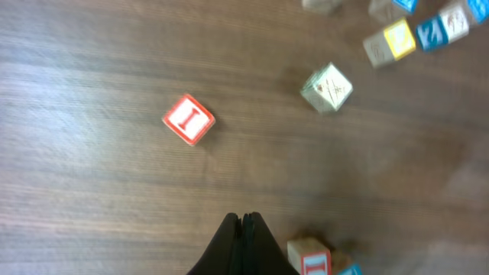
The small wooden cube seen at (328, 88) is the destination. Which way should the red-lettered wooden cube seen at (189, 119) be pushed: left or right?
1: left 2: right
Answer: 2: right
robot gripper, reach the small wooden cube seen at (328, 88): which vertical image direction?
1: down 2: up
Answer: 2: up
